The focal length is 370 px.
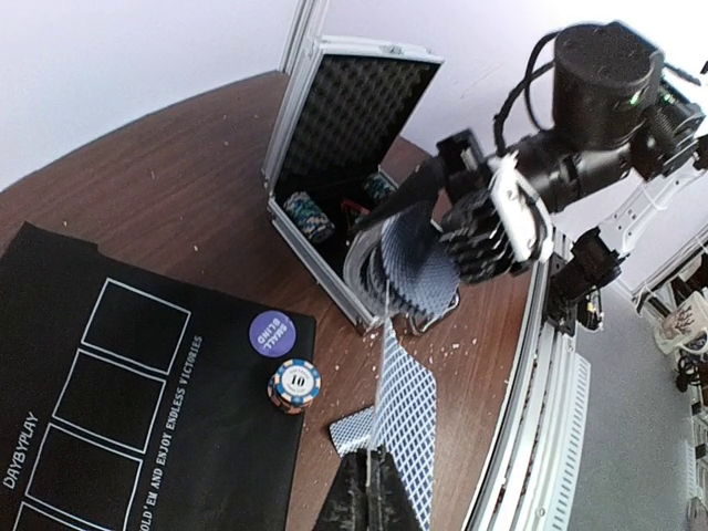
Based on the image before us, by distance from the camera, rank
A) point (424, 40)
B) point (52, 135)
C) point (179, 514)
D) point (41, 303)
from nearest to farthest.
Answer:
point (179, 514), point (41, 303), point (52, 135), point (424, 40)

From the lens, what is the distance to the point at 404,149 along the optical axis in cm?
72.5

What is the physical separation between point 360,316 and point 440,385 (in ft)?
0.407

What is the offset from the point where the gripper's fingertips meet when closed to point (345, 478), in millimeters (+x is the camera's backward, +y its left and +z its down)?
(18, 5, -6)

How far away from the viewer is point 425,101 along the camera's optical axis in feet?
2.432

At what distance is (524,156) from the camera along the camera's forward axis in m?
0.222

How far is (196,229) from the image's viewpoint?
42.0cm

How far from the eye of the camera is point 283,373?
30.9cm

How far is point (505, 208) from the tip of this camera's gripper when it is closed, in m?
0.122

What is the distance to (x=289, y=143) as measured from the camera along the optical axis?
38.8cm

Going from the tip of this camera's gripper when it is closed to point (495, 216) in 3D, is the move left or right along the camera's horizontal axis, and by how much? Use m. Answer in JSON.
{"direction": "right", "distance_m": 0.056}

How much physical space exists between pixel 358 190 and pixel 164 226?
0.283 meters

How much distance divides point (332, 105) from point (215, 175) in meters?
0.203

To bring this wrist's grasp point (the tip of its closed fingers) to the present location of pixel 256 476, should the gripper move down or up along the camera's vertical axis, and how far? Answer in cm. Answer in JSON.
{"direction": "down", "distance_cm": 11.9}

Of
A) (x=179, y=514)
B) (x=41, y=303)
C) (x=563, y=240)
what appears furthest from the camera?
(x=563, y=240)

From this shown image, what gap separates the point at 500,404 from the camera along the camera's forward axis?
422 mm

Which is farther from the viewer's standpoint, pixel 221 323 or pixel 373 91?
pixel 373 91

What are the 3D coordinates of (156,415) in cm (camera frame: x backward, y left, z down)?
(-27.7, 18.3, 12.2)

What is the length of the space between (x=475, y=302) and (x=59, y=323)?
0.518m

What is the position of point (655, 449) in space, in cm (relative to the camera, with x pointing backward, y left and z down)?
(-46.2, -50.7, 30.2)

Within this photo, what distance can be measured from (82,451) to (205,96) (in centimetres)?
61.8

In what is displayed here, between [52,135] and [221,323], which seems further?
[52,135]

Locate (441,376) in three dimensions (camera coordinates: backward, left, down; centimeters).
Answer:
(-41.9, -9.1, 11.8)

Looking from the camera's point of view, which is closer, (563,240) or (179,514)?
(179,514)

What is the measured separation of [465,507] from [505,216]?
31.9cm

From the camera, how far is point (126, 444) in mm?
251

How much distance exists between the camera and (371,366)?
39.5cm
